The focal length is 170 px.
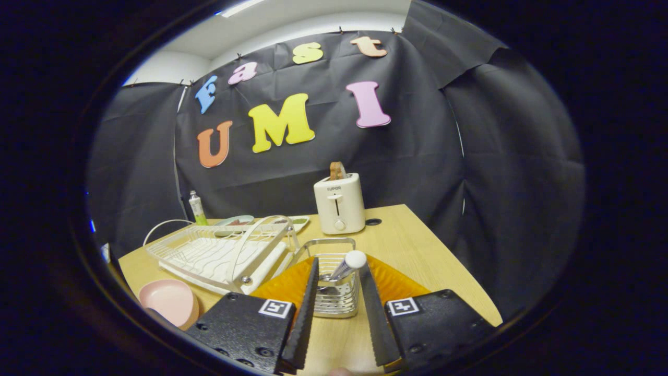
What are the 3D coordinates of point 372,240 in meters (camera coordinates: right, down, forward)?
(0.080, 0.130, 0.377)

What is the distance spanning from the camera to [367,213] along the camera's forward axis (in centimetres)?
57.4

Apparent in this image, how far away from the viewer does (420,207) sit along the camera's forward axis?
2.419 feet

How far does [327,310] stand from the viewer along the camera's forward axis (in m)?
0.153

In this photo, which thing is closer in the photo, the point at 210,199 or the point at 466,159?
the point at 466,159

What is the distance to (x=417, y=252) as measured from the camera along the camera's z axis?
28.3 cm

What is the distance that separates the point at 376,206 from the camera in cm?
75.7

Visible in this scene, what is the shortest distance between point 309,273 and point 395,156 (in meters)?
0.708

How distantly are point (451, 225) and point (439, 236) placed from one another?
9.7cm

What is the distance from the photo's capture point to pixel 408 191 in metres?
0.732

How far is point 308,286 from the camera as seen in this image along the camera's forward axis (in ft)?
0.302

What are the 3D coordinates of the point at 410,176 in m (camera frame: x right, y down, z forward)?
(0.330, -0.081, 0.719)

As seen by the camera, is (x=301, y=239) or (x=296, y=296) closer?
(x=296, y=296)

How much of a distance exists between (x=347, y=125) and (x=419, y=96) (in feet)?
1.369

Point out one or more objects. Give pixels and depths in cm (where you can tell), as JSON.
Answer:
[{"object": "wooden table", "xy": [413, 250], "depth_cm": 29.4}, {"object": "orange mat", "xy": [393, 284], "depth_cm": 8.9}, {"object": "spoon", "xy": [349, 265]}, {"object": "cream toaster", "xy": [339, 203], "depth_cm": 41.5}, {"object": "tube", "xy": [197, 207], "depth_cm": 55.6}, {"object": "pink plate", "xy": [169, 300]}]

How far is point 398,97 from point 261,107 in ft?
2.306

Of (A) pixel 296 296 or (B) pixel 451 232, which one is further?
(B) pixel 451 232

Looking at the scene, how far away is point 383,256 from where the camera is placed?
0.990ft
